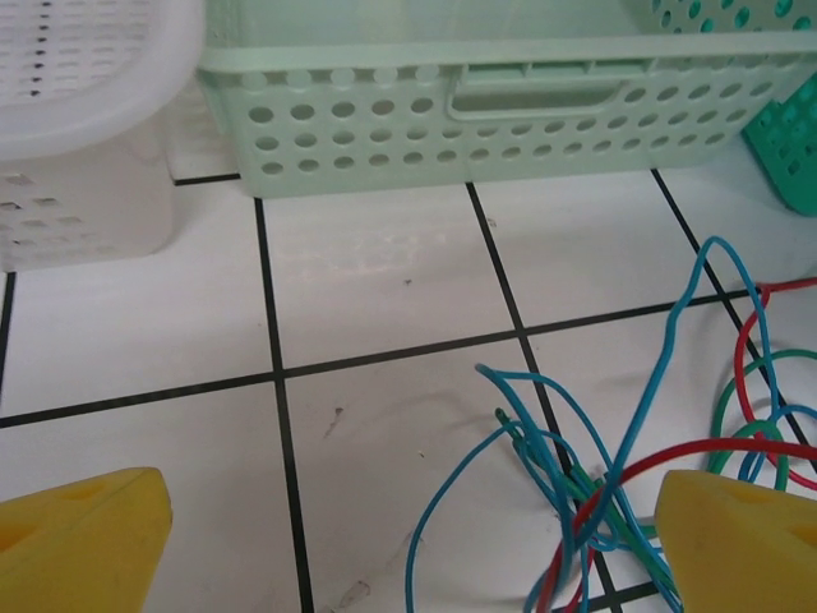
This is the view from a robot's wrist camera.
from the camera's view, the white basket located at (89,67) is, relative to the teal basket located at (781,137), on the left.
Since the light green basket located at (336,95) won't move, the white basket located at (89,67) must go to the right in the image to meet it.
